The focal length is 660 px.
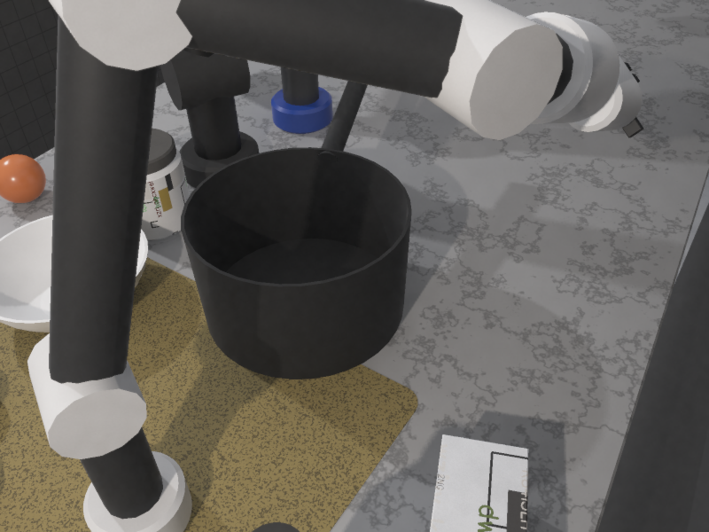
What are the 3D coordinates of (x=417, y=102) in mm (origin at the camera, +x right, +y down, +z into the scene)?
(92, -238, 954)

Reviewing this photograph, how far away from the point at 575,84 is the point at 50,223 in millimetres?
547

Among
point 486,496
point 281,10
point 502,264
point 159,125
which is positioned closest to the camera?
point 281,10

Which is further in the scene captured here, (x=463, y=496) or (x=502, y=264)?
(x=502, y=264)

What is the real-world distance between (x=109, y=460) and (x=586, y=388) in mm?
386

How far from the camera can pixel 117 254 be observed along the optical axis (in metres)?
0.319

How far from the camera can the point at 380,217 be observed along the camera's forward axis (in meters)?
0.653

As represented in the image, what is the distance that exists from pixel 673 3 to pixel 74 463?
126.1cm

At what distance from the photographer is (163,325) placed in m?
0.628

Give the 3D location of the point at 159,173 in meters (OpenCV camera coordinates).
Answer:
(-0.201, -0.096, 0.677)

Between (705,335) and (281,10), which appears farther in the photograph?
(705,335)

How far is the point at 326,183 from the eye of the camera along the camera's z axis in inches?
26.30

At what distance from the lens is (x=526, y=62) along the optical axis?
287mm

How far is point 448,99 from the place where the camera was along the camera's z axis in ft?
0.975

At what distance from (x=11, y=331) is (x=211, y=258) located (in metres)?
0.200

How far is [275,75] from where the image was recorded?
102.7 centimetres

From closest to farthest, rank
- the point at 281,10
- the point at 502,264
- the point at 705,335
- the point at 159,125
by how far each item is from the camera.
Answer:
the point at 281,10 < the point at 502,264 < the point at 705,335 < the point at 159,125

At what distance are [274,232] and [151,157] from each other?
0.481 feet

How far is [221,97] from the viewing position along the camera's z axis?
2.413ft

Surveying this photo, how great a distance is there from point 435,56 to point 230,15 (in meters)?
0.088

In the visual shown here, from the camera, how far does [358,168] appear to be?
64.1 cm

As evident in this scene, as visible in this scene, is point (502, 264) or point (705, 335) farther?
point (705, 335)

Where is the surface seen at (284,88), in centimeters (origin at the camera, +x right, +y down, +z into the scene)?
(-9.4, -23.7, 87.7)
